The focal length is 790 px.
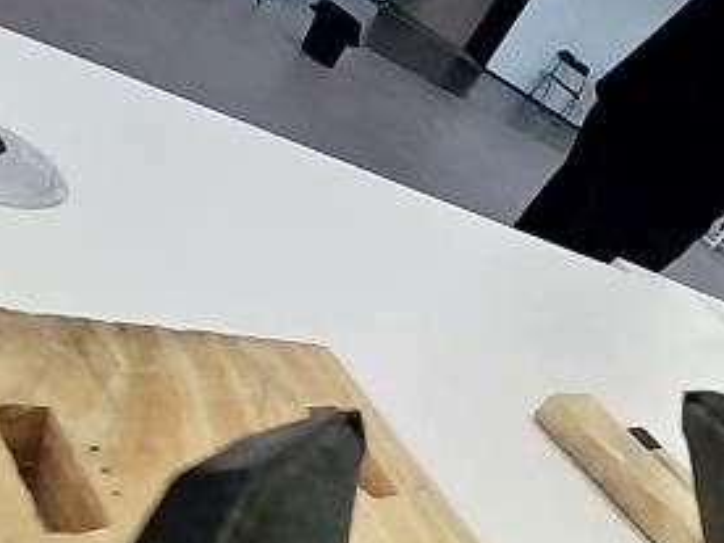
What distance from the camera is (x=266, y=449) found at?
0.08 m

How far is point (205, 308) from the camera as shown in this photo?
0.31 m

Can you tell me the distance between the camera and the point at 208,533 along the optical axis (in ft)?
0.21

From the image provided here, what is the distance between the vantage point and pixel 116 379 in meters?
0.20

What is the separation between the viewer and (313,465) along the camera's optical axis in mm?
83

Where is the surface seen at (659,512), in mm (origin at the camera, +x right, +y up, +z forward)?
(141, -113, 350)

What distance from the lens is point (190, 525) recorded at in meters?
0.07

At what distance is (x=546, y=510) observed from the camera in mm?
327

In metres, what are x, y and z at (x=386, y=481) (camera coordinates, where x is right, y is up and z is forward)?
(0.007, -0.061, 0.228)

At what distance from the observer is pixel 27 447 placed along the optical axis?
0.18 meters

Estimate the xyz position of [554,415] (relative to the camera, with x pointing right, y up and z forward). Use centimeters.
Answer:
(9.7, -7.2, 38.6)

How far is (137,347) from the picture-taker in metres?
0.22
